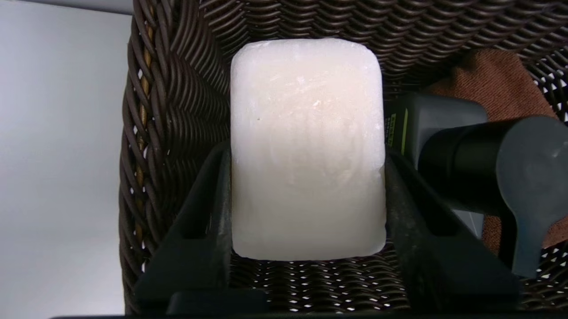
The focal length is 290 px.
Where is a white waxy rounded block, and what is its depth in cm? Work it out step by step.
Position in the image: (306, 146)
Opposite edges: (304, 39), (309, 259)
Size in the image = sqrt((309 - 304)^2 + (259 - 39)^2) = 220 px
True size: about 8.9 cm
Distance = focal length * true size / size in the image = 290 * 8.9 / 220 = 11.7 cm
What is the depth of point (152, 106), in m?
0.119
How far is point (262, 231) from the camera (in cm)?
11.4
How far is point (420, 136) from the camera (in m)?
0.125
